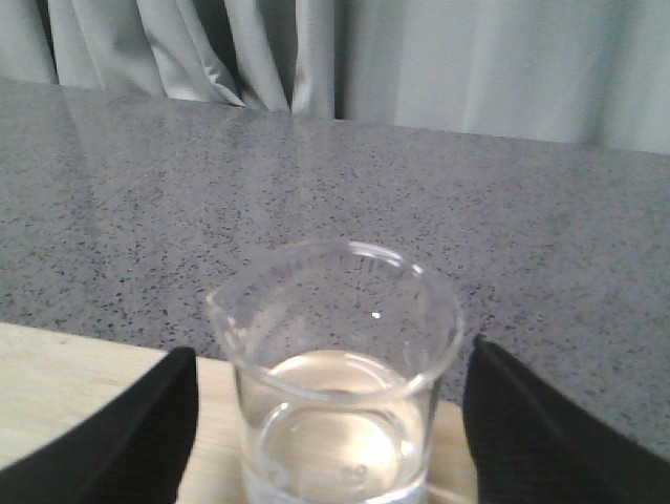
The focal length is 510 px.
In this photo, does the spot at x=557, y=270 lie less than 40 centimetres from the point the shot was taken from? (yes/no)

yes

Give the 3D distance separating the spot at x=557, y=270 and the spot at x=326, y=228. A rough figure will do. Don't use digits.

twelve centimetres

The spot at x=581, y=337 vs the spot at x=309, y=444: is the first one farther from the camera? (yes/no)

yes

